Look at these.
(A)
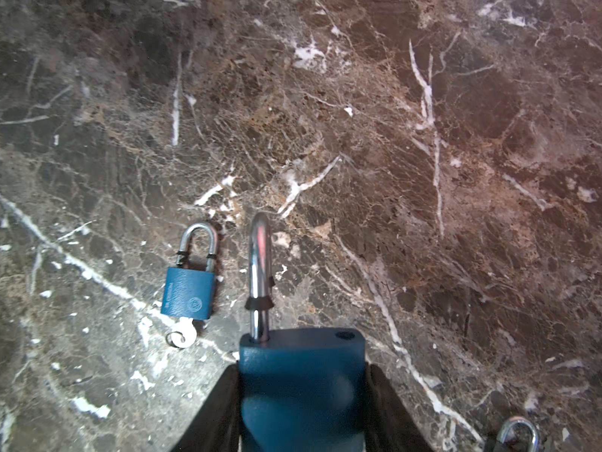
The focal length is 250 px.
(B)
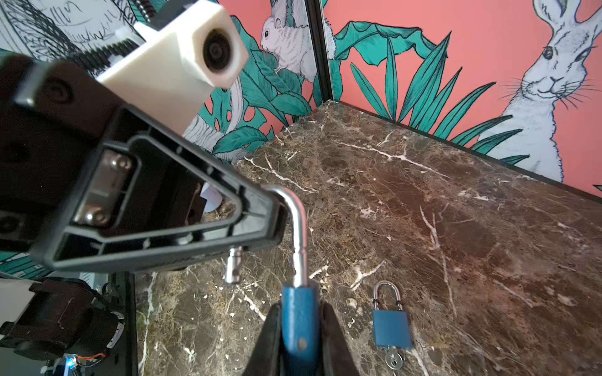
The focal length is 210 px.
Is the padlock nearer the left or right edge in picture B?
right
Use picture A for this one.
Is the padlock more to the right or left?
left
